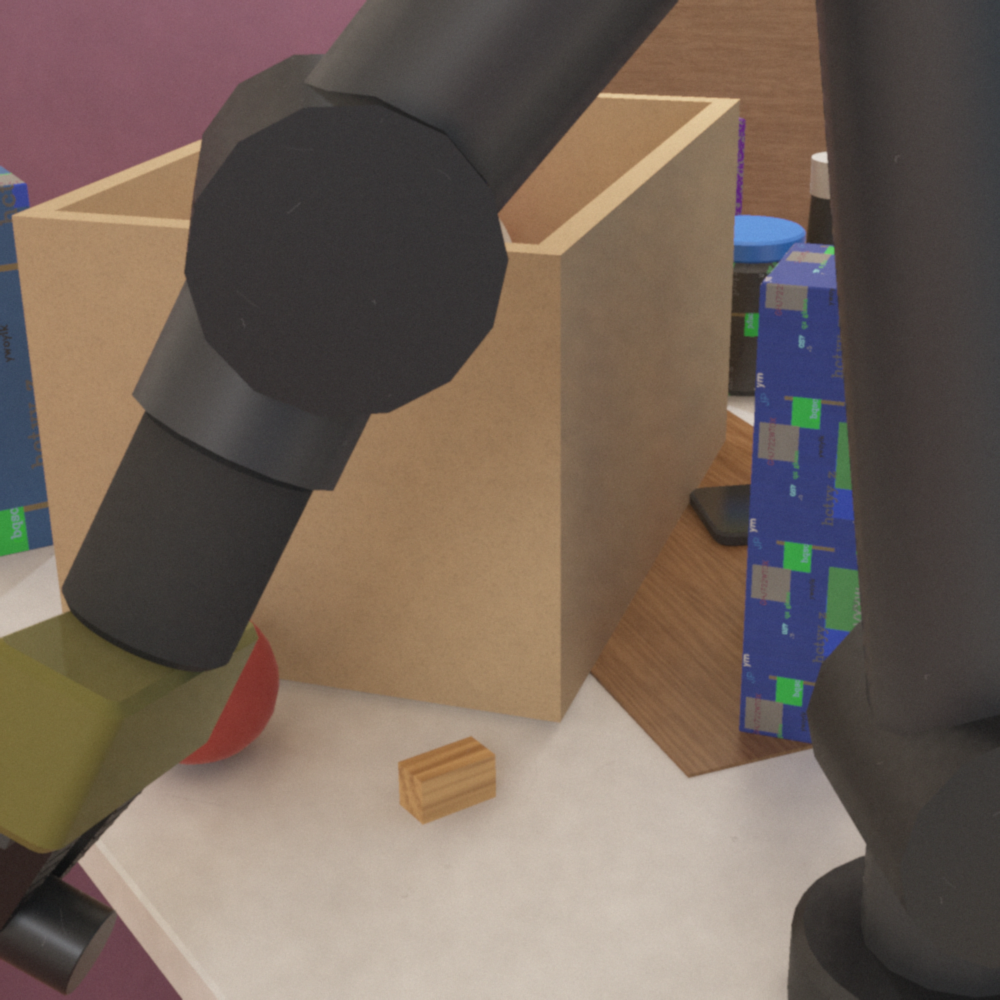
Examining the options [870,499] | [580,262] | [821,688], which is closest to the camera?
[870,499]

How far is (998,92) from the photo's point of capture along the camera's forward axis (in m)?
0.436

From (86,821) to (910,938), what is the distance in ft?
0.881

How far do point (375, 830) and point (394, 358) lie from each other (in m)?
0.302

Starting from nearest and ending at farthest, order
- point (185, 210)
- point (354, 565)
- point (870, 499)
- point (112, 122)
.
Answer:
point (870, 499) < point (354, 565) < point (185, 210) < point (112, 122)

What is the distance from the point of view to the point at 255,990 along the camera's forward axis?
2.012 feet

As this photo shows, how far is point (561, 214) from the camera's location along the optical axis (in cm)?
107.5

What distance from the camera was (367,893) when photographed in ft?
2.185

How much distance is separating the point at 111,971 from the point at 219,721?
3.281 ft

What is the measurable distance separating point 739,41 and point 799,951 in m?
4.055

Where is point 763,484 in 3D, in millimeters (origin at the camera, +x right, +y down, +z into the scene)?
(112, -7, 721)

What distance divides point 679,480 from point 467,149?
1.801 ft

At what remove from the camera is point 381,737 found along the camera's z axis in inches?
30.49

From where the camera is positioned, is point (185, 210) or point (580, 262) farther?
point (185, 210)

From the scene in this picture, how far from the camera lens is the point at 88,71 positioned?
52.51 inches

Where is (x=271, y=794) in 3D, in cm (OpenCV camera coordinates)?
(-9.8, 12.7, 73.2)

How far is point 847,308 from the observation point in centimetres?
48.4

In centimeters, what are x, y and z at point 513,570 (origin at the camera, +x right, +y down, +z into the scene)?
(0.6, 3.1, 75.8)

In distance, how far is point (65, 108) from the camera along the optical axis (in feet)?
4.373

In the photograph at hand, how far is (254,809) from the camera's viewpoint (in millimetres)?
722

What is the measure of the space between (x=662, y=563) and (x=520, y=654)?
186mm

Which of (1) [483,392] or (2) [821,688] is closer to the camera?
(2) [821,688]
